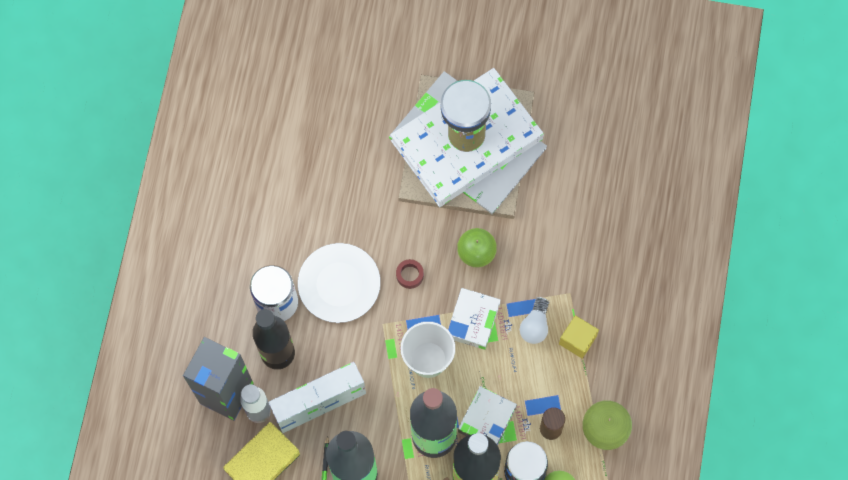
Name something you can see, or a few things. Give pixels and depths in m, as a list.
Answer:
- cup [427, 349]: 3.112 m

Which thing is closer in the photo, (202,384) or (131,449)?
(202,384)

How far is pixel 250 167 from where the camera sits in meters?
3.223

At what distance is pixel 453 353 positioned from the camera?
3.029 metres

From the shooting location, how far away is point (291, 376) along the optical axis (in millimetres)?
3107

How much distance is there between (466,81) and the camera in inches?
119.44

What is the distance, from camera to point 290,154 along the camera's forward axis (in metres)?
3.230

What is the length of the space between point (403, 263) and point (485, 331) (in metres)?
0.190

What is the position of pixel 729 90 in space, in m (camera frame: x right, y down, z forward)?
(0.553, -0.270, 3.257)

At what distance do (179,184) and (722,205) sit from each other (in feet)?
3.172

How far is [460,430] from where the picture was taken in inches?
119.97

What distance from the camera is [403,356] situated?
3.029m

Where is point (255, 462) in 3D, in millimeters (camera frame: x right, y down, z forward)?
(-284, 375, 3031)

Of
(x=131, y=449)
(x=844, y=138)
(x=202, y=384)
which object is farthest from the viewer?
(x=844, y=138)

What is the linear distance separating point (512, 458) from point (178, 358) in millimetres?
614

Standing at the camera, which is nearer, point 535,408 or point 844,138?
point 535,408

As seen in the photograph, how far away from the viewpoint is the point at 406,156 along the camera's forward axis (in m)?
3.162

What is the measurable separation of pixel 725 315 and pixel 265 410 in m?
1.213
